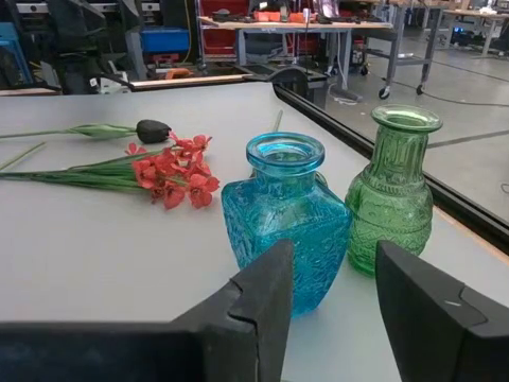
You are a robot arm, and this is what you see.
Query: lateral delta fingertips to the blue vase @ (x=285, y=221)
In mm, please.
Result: 22 mm left
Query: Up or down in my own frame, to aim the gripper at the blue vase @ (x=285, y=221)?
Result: Down
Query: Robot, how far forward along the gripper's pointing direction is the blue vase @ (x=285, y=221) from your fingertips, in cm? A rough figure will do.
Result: Roughly 8 cm
